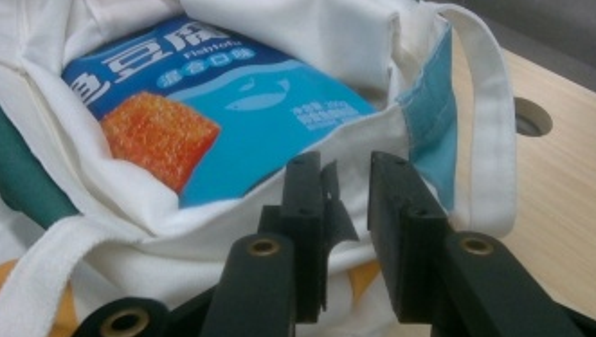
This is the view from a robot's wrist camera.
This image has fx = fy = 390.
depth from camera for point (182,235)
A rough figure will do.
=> Point (182,235) sits about 132 millimeters away.
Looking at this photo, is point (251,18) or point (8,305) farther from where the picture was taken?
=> Point (251,18), I'd say.
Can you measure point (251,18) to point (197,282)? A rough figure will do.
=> Looks like 174 millimeters.
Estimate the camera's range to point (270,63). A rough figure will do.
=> 229 millimeters or so.
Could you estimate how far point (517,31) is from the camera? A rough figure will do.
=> 1719 millimeters.
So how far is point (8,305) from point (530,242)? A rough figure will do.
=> Roughly 275 millimeters.
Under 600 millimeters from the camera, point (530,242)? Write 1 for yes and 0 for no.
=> 1
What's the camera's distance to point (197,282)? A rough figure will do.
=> 131 millimeters, roughly.
